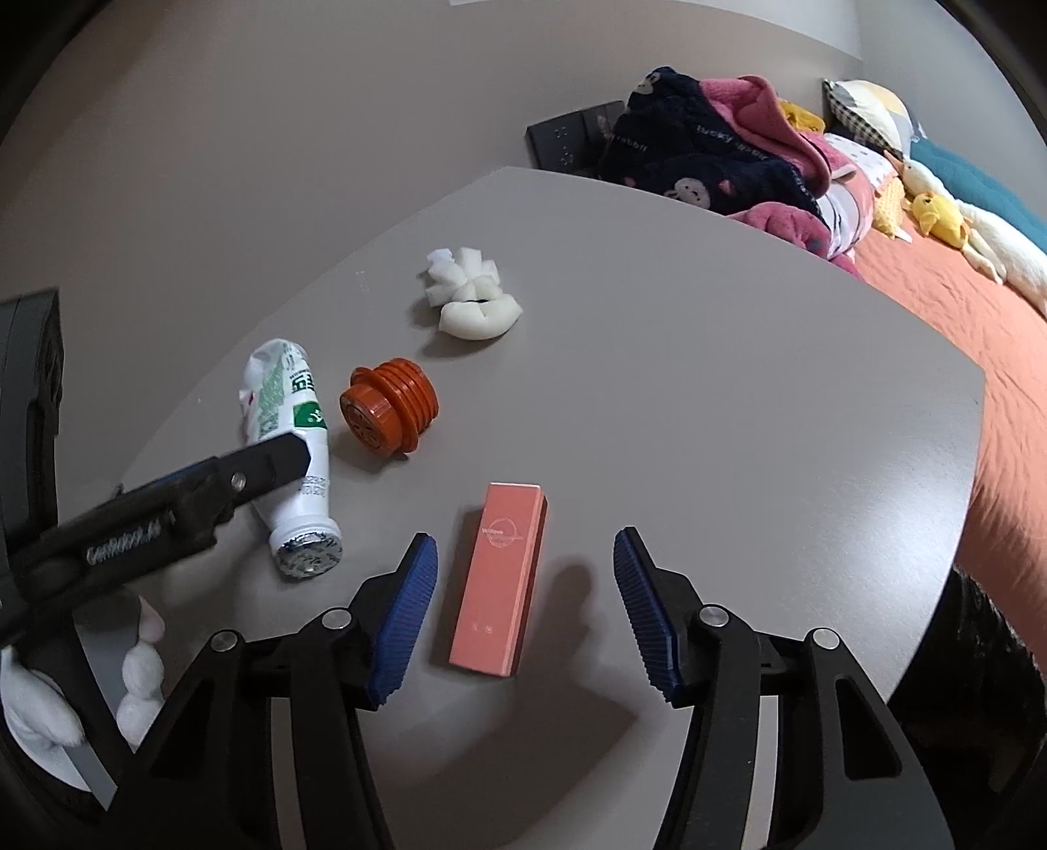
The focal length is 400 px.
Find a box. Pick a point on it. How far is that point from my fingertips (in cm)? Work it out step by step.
Where the fingertips would meet: at (528, 551), depth ≈ 12.9 cm
Box: at (501, 579), depth ≈ 12.3 cm
Ahead = object depth - fingertip depth = 12.3 - 12.9 = -0.6 cm
Right of the fingertips ≈ -0.8 cm
Down from the fingertips ≈ 0.8 cm
Straight-line distance = sqrt(ahead^2 + right^2 + down^2) = sqrt((-0.6)^2 + (-0.8)^2 + 0.8^2) = 1.3 cm
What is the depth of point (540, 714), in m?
0.111
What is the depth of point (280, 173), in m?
0.247
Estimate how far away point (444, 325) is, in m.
0.201
